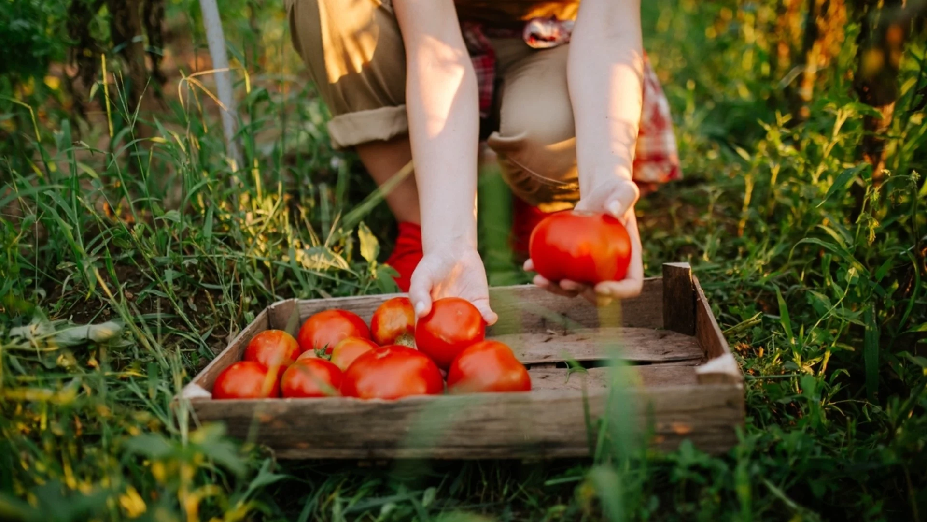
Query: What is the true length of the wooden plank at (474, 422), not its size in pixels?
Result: Judging from the image, the wooden plank at (474, 422) is about 465 millimeters long.
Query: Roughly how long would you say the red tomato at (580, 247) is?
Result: End to end, the red tomato at (580, 247) spans about 95 millimeters.
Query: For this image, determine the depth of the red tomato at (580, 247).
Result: The camera sees the red tomato at (580, 247) at a depth of 864 millimeters.
